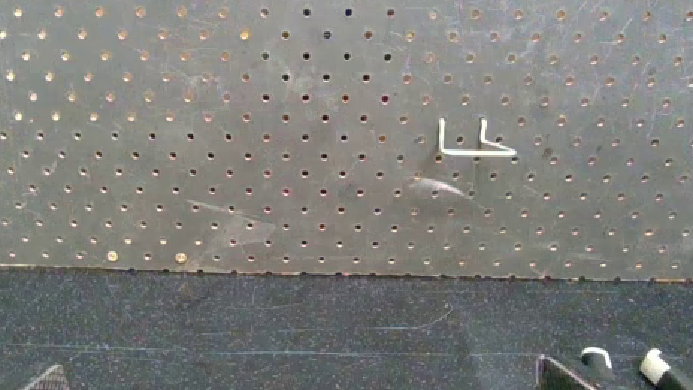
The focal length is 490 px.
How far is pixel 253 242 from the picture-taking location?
35.3 cm

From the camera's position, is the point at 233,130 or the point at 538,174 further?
the point at 538,174

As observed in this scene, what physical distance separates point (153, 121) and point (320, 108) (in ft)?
0.370

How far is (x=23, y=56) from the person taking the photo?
294 mm

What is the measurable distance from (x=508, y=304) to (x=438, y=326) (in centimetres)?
5.9

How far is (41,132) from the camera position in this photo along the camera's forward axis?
31.1 centimetres

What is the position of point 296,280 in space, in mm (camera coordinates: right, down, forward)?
(-38, 64, 360)

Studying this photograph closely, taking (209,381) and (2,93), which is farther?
(2,93)

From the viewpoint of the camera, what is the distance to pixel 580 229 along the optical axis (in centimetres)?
36.7

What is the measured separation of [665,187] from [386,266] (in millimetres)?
199

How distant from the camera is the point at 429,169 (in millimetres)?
342

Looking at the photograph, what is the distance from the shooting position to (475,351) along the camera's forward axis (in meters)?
0.308

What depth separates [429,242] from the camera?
1.191 ft

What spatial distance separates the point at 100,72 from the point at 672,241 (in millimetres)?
418

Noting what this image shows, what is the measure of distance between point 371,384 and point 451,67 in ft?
0.659

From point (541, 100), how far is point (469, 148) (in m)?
0.053

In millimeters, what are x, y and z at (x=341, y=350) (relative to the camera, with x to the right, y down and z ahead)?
(-4, 98, 302)

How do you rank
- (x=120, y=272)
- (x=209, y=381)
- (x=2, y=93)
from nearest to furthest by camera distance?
(x=209, y=381)
(x=2, y=93)
(x=120, y=272)

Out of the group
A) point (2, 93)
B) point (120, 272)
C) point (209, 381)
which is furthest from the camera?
point (120, 272)

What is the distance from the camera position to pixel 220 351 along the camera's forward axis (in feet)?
0.959

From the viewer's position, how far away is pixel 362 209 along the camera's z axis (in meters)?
0.350

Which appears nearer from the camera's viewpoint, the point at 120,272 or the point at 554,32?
the point at 554,32

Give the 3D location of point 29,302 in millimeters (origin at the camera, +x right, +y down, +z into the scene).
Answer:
(-223, 76, 314)
